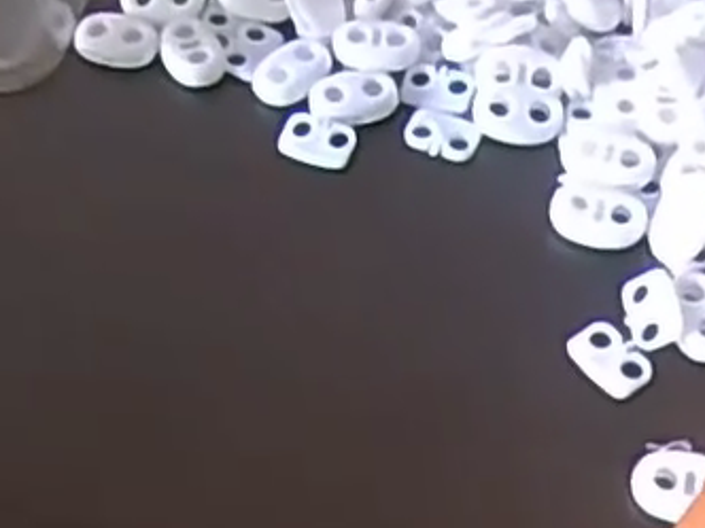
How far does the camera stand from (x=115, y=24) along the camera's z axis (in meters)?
0.362

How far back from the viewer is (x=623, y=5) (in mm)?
352

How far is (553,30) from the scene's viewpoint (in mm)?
349

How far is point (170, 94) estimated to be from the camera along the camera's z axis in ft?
1.188

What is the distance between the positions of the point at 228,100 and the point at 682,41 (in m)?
0.118

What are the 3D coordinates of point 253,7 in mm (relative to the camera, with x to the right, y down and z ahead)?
(-26, -68, 363)

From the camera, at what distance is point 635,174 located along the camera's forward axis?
326 mm

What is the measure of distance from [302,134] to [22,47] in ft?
0.261

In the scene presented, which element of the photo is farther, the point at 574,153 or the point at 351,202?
the point at 351,202

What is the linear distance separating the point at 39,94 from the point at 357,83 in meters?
0.086

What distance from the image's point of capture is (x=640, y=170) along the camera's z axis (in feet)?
1.071

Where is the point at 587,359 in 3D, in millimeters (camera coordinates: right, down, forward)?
(53, 21, 304)

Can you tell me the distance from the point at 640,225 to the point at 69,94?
154mm

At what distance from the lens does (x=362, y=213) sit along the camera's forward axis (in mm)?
373

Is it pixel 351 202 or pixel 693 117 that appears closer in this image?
pixel 693 117

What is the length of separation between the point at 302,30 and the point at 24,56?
7.3 centimetres

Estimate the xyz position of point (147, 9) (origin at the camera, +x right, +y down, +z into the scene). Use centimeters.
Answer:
(-5.5, -6.8, 36.5)

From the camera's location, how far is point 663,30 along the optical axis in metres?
0.345

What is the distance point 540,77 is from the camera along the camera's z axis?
1.121 ft

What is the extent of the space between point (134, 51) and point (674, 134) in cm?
14.1
